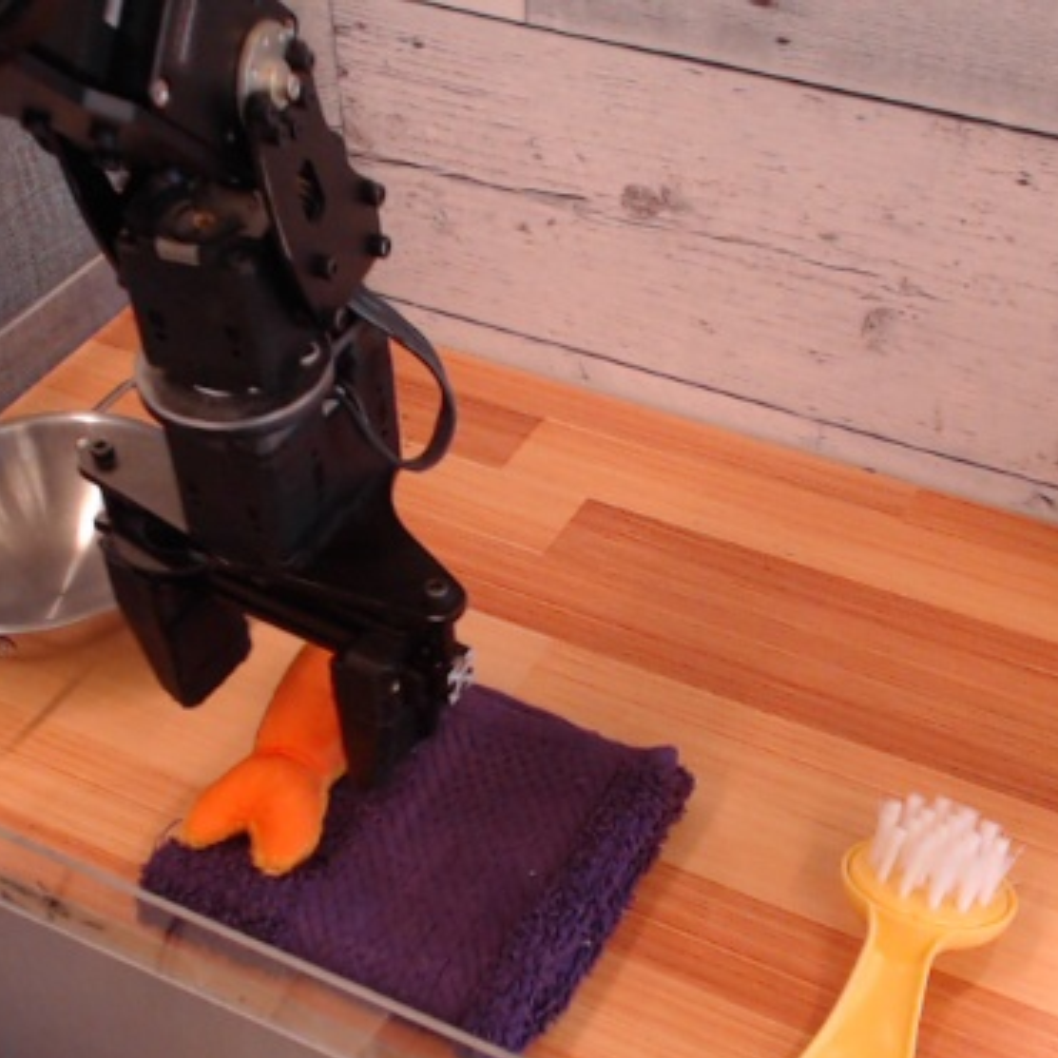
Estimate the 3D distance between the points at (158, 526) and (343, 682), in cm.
6.1
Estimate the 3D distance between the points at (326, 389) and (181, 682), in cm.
10.9
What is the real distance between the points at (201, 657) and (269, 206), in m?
0.153
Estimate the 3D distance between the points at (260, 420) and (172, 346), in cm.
2.2
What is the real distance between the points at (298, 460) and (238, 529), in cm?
2.3
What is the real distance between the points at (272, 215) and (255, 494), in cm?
6.8
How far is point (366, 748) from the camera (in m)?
0.400
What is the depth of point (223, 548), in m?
0.378
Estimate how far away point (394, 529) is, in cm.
38.1
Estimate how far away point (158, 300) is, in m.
0.330
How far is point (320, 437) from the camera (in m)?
0.364
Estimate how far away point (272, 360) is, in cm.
33.6
